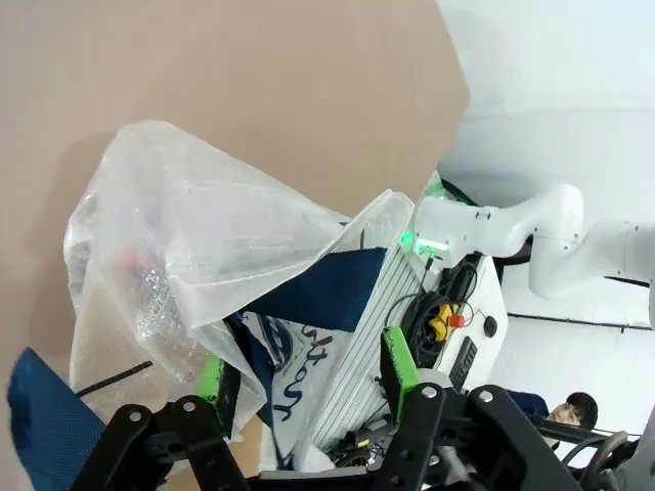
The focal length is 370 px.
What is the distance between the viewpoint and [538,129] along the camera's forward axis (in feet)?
3.511

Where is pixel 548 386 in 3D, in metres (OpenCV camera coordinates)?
(1.356, 0.835, 1.888)

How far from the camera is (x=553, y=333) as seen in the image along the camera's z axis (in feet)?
6.604

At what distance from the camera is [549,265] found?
0.728 m

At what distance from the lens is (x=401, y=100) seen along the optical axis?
0.523m

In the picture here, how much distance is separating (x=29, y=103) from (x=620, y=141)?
1.389 m

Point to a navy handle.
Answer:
(328, 287)

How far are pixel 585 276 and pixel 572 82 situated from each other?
60.8cm

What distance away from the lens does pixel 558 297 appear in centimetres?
73.8

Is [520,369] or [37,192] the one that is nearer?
[37,192]

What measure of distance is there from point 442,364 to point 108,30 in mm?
909

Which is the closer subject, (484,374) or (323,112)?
(323,112)

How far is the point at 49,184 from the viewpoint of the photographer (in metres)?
0.225

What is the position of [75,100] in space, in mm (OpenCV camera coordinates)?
(-197, -117, 225)

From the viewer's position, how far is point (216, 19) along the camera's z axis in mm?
293

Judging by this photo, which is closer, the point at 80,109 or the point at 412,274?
the point at 80,109

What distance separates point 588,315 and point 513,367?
59.9cm

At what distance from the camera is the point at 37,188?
21.9 centimetres
